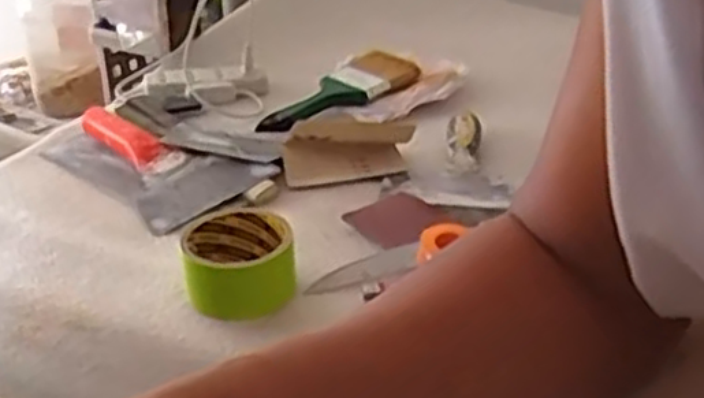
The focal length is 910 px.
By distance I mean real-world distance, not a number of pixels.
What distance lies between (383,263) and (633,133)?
0.408m

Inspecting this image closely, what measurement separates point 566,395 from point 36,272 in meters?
0.521

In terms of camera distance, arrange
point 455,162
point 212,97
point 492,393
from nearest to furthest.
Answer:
1. point 492,393
2. point 455,162
3. point 212,97

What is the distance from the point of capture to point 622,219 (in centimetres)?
36.8

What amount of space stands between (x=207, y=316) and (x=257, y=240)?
0.261ft

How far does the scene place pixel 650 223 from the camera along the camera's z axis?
14.18 inches

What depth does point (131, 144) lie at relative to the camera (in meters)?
0.889

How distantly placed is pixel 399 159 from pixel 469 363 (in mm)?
543

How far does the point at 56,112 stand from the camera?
1.731 m

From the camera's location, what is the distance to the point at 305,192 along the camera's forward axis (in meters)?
0.873

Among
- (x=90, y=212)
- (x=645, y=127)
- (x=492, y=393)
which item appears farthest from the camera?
(x=90, y=212)

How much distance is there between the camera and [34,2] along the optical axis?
1663 mm

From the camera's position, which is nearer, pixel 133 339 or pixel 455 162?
pixel 133 339

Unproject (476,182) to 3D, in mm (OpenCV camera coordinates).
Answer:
(118, -16, 882)

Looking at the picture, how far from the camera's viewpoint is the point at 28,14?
5.480ft

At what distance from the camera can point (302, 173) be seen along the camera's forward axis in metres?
0.887

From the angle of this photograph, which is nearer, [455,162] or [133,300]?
[133,300]

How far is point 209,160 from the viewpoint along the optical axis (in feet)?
2.932

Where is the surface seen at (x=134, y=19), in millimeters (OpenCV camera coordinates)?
(-321, -265, 1327)

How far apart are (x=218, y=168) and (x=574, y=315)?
0.541 metres

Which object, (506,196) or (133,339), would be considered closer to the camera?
(133,339)

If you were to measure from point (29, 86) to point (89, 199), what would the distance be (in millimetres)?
1035

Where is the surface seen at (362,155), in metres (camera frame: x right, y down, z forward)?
(0.011, -0.044, 0.913)
